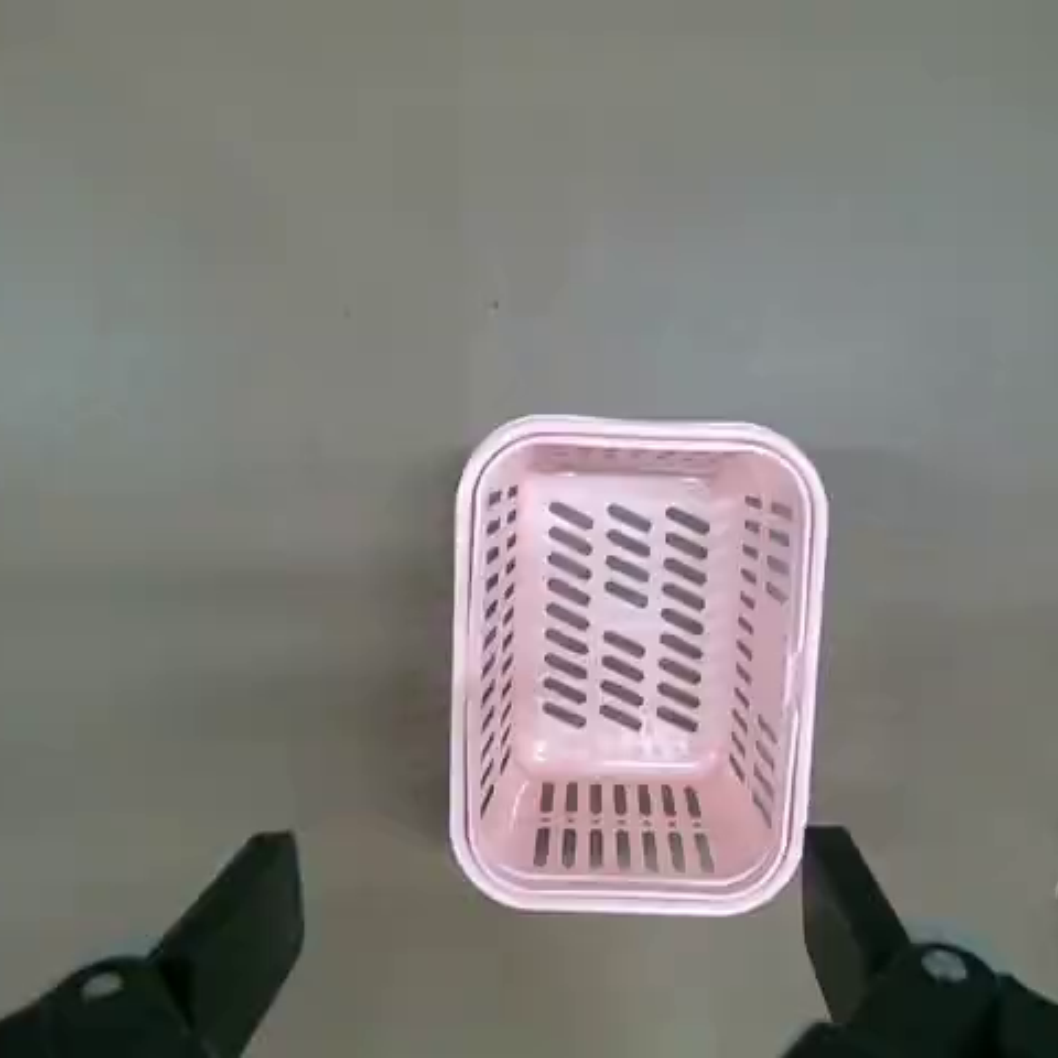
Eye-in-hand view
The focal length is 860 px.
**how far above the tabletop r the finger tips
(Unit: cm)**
45.9cm

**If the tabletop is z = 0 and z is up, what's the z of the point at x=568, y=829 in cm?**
8.1cm

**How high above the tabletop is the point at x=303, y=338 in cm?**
0.0cm

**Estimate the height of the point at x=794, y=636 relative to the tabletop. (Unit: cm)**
14.4cm

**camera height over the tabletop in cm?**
60.8cm

